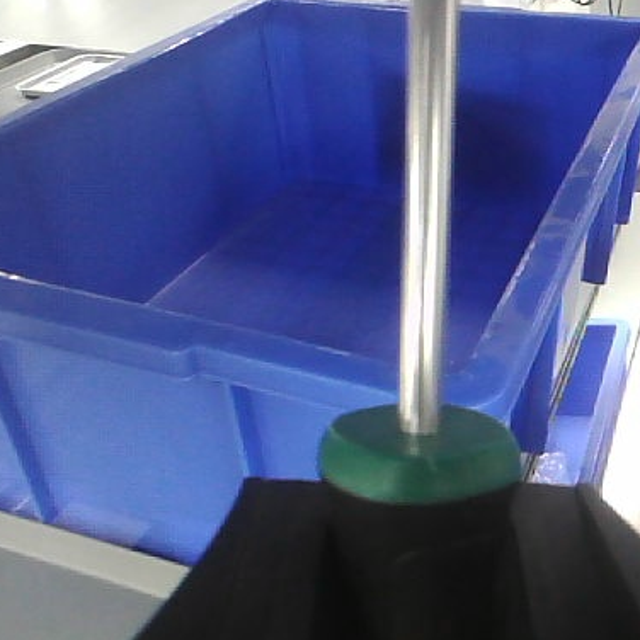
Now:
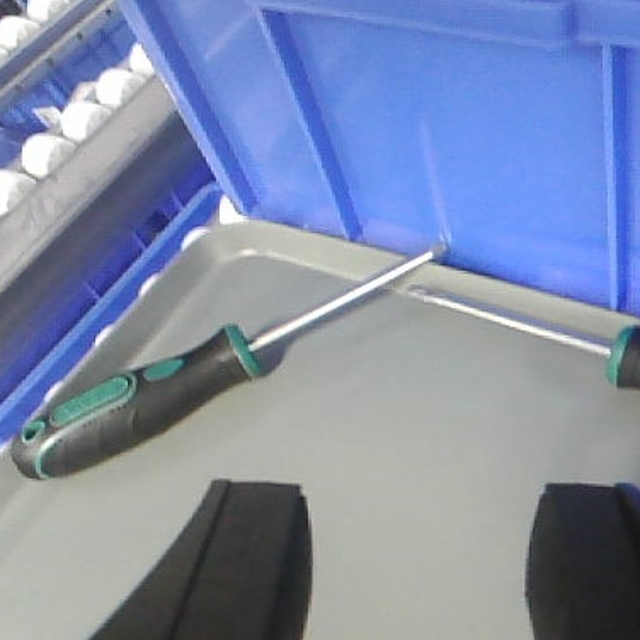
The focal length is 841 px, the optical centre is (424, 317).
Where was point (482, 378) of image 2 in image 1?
out of view
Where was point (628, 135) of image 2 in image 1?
[255, 446]
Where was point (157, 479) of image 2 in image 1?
out of view
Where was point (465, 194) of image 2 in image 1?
[143, 486]
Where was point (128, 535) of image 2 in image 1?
out of view
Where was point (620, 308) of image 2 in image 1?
hidden
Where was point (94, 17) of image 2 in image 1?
out of view
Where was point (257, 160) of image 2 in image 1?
out of view
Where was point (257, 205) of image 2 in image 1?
out of view
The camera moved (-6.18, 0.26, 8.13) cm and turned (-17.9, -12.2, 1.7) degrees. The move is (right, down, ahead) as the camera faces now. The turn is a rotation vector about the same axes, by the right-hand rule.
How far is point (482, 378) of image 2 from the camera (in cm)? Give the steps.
Same point in image 1: out of view, so can't triangulate
Depth by eye: about 36.0 cm
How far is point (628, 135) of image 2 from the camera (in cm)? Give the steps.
Same point in image 1: (255, 446)
Lens distortion: small
Corrected for the turn = (255, 446) rotated by (17.9, 12.2, -1.7) degrees = (438, 182)
Shift in x = 438 - 628 = -190 px
Pixels from centre = 438 - 424 = 14 px
Depth = (focal length * move right - pixels from centre * move ahead) / shift = (841 * (-6.18) - 14 * 8.13) / (-190) = (-5197.38 - 113.82) / (-190) = -5311.2 / (-190) = 28.0 cm
